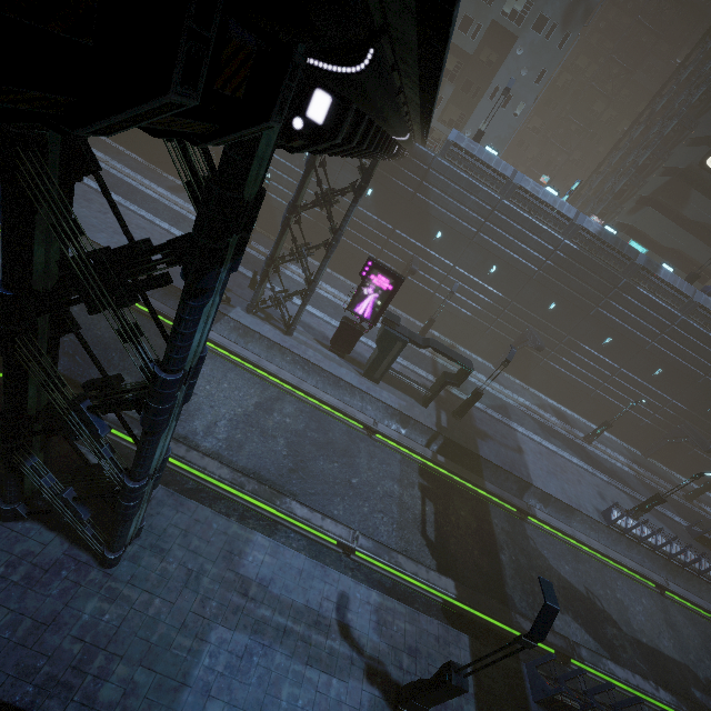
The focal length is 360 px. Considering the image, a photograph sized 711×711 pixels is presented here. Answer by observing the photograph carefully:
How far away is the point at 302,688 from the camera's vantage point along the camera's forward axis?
8.85m

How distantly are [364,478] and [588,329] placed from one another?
2593cm

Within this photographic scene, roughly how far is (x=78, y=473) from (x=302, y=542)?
7.39 metres

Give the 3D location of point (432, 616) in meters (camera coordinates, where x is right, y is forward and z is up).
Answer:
(2.76, 12.70, -9.30)

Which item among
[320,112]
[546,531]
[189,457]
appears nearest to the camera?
[320,112]

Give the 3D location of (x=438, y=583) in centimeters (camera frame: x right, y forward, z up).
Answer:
(312, 1341, -861)

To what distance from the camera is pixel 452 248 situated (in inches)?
1174

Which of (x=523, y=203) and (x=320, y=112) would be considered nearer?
(x=320, y=112)

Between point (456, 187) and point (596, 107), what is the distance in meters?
46.2

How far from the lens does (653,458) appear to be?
119ft

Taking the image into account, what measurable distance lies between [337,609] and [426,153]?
28517 mm

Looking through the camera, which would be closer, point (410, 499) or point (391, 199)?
point (410, 499)

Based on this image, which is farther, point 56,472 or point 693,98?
point 693,98

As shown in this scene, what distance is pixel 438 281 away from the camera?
3131cm

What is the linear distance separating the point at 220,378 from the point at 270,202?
19386mm

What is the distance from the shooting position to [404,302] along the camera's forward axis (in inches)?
1287

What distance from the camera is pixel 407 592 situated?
13211mm

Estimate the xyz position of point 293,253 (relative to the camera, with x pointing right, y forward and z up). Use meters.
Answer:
(-3.16, 18.22, 5.21)

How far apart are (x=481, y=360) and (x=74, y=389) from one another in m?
30.3

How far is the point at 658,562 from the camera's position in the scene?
22.4 metres

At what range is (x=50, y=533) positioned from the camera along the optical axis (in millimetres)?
8742

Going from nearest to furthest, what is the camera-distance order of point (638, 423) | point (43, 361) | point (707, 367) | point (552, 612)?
point (43, 361) → point (552, 612) → point (707, 367) → point (638, 423)

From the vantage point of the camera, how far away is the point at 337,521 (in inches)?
525
